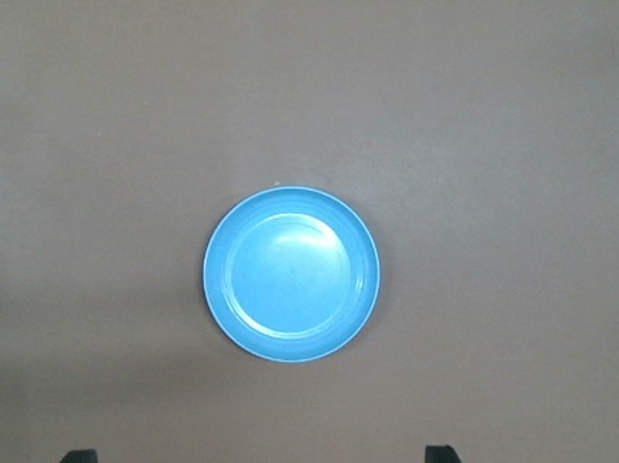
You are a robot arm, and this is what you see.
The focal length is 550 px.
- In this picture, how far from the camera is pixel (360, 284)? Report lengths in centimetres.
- 63.1 cm
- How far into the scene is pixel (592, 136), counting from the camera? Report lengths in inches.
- 26.0 in
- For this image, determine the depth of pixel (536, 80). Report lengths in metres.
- 0.656 m
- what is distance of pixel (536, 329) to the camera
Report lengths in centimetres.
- 65.5 cm
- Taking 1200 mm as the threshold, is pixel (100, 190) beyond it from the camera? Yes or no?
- No
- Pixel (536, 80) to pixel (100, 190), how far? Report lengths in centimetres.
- 52.1 cm
